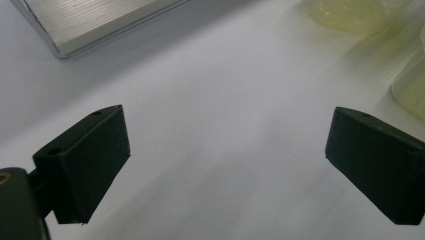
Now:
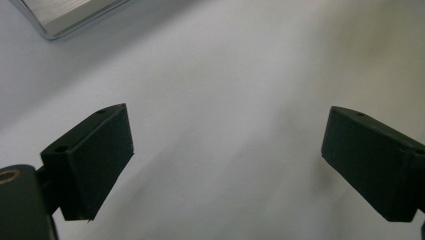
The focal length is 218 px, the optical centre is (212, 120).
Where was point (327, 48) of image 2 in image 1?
[315, 76]
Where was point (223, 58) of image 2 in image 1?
[220, 81]
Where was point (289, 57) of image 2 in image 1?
[281, 83]
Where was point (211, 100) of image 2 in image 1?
[208, 119]
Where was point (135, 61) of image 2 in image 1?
[139, 81]
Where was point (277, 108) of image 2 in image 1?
[269, 129]
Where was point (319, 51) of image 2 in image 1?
[308, 78]
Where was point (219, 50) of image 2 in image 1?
[217, 74]
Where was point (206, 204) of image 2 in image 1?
[200, 217]
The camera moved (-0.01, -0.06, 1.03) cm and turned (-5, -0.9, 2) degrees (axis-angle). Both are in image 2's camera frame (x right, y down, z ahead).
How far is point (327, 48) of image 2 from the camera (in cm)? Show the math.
Match in image 1: (315, 76)
Lens distortion: small
Without the rotation = (315, 76) rotated by (5, 0.9, -2) degrees = (320, 52)
Shift in x = 320 − 327 = -7 px, too small to triangulate
Depth ≈ 15.5 cm
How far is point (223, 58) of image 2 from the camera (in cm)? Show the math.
Match in image 1: (220, 81)
Lens distortion: small
Without the rotation = (220, 81) rotated by (5, 0.9, -2) degrees = (222, 61)
Shift in y = 61 − 58 = 3 px, too small to triangulate
Depth ≈ 15.3 cm
